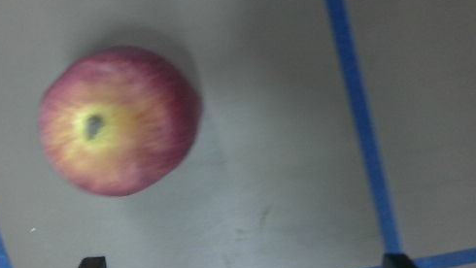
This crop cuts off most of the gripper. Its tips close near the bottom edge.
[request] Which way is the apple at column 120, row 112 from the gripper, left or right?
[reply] Left, as far as I can tell.
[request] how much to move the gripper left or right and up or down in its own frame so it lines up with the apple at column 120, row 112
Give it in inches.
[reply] You'd move 2.2 inches to the left and 1.8 inches up.
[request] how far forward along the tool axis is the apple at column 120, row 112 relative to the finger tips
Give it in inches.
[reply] Looks like 2.7 inches.
